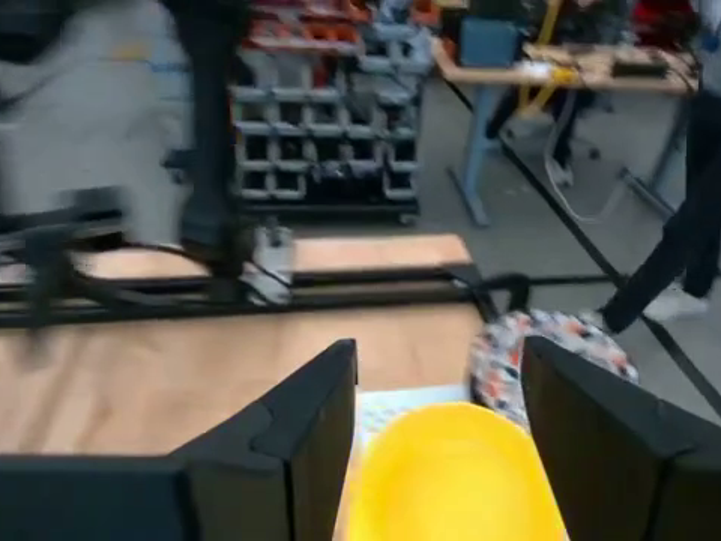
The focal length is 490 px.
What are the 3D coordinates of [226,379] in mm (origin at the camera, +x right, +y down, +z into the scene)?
(-165, 135, 613)

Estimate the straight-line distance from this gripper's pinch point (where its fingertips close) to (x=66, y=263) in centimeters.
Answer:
26.9

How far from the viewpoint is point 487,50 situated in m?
2.196

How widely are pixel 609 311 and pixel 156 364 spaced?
1.811 meters

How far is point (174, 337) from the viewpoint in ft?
2.189

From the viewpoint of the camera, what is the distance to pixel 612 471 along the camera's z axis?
68mm

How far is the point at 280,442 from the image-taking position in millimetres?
62

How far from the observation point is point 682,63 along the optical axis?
8.079 feet

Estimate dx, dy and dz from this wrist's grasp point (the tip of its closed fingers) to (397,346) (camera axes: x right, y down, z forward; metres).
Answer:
(0.034, 0.084, 0.559)

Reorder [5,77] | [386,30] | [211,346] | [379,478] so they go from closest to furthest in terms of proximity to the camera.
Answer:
[379,478]
[5,77]
[211,346]
[386,30]

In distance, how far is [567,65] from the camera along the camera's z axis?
227.5 cm

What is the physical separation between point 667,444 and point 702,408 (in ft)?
6.507

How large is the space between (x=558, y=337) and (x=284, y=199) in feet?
7.505

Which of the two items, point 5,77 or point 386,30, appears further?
point 386,30

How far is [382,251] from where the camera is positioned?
0.825 metres

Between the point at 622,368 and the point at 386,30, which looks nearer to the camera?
the point at 622,368

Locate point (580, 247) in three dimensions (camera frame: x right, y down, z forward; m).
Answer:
(1.147, -0.121, 2.479)

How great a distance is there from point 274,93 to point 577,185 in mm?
1975

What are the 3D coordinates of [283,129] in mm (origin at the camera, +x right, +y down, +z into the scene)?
(-361, -660, 2325)

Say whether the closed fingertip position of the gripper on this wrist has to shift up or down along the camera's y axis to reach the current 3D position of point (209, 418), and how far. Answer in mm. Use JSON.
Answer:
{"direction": "down", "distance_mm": 150}

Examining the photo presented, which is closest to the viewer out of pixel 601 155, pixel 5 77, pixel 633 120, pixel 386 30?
pixel 5 77

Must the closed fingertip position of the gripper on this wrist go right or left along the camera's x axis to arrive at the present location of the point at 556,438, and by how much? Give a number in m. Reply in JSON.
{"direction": "right", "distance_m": 0.018}

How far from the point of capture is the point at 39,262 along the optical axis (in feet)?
0.936

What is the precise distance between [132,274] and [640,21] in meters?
2.973

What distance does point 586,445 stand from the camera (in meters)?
0.075

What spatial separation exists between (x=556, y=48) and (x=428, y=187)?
994 mm

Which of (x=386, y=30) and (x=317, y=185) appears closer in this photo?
(x=386, y=30)
